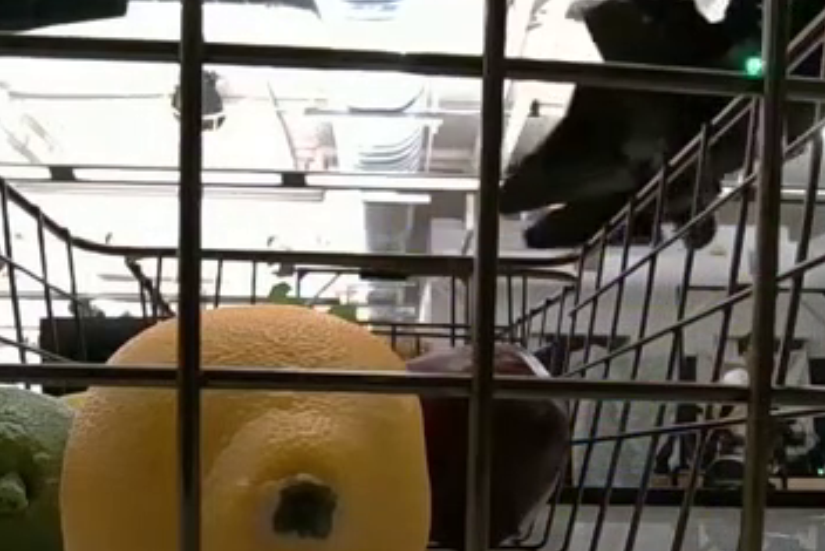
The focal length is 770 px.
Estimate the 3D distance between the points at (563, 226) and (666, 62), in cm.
14.1
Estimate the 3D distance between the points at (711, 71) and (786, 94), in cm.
3.5
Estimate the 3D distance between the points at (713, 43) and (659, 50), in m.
0.08
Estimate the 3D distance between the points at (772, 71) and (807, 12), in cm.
2.9
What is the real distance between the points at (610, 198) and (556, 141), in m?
0.08
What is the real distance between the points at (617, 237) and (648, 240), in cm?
1.8
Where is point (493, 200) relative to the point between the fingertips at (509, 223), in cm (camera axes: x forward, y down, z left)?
-3.0, -0.5, 1.2
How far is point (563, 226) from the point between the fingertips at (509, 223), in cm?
3.7
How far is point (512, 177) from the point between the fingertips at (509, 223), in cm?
4.1
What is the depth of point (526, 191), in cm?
37.4
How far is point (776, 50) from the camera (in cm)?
33.9
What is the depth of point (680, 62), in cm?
36.6
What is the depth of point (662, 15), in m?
0.36
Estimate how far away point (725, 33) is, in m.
0.36
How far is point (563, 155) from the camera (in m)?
0.36
